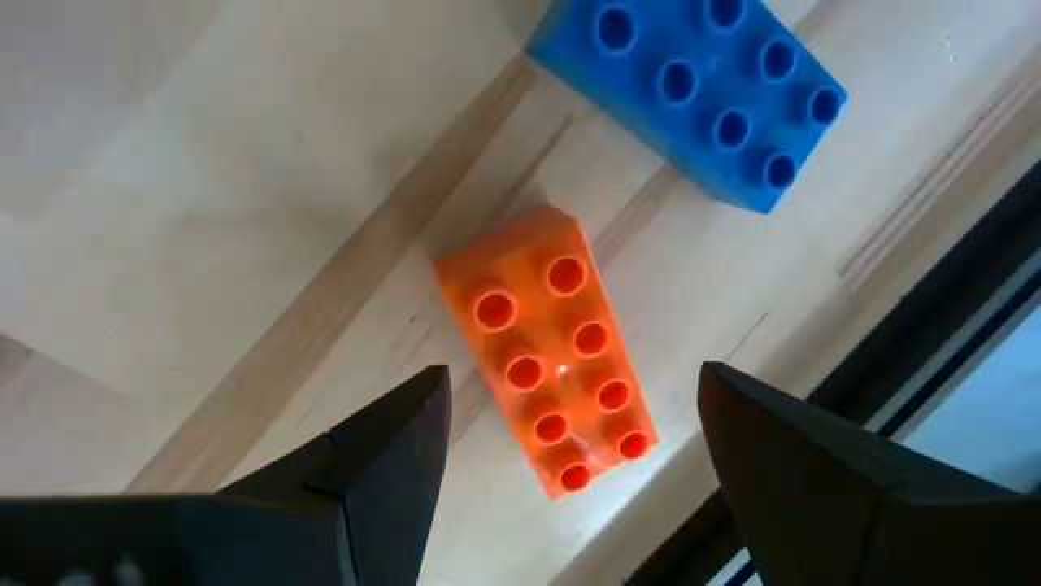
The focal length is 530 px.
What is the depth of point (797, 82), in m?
0.114
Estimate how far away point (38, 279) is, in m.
0.105
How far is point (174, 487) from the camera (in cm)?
12.8
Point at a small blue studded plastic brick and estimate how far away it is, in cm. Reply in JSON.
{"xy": [700, 72], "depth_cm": 10.8}
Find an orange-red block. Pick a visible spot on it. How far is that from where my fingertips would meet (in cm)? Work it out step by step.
Where the fingertips would meet: at (582, 384), depth ≈ 10.9 cm
Orange-red block: at (522, 290), depth ≈ 11.4 cm
Forward = object depth − fingertip depth = 11.4 − 10.9 = 0.5 cm
Right of the fingertips ≈ -1.2 cm
Down from the fingertips ≈ -1.9 cm
Total distance = √(forward² + right² + down²) = √(0.5² + (-1.2)² + (-1.9)²) = 2.3 cm
